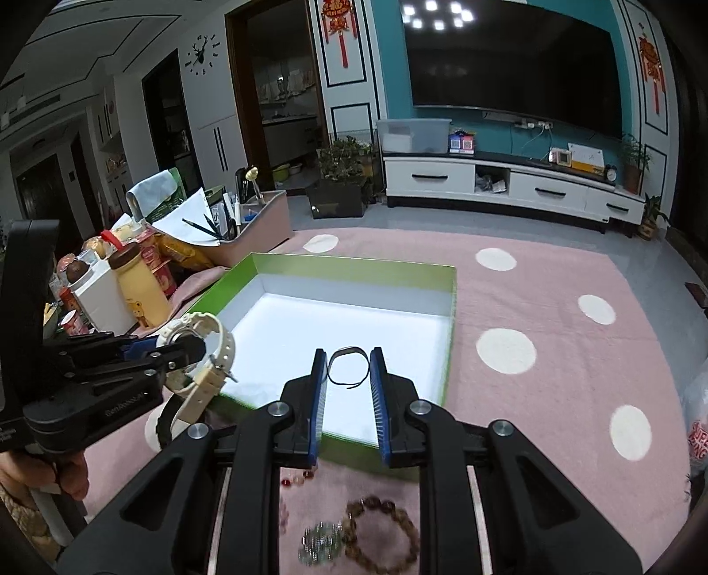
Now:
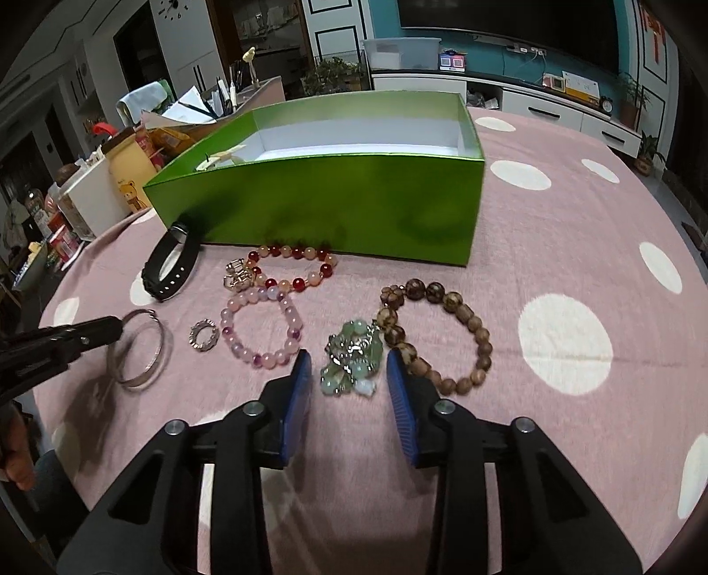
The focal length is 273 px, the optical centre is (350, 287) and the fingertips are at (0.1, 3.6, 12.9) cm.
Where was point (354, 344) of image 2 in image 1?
[321, 540]
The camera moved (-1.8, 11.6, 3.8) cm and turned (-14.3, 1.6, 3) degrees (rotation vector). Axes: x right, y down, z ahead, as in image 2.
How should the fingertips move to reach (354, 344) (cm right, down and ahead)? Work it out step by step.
Match in image 1: (321, 540)
Lens distortion: too large to triangulate
Depth ≈ 13.3 cm
Right of the camera = (x - centre x) * depth / focal length = (354 - 350) * 13.3 / 273 = 0.2 cm
Down from the camera = (y - centre y) * depth / focal length = (344 - 287) * 13.3 / 273 = 2.8 cm
From the fingertips = (right, down, depth) - fingertips = (0.2, 2.8, 13.3) - (0.1, 3.6, 12.9) = (0.1, -0.8, 0.4) cm
Would the fingertips close on that exact spot? maybe
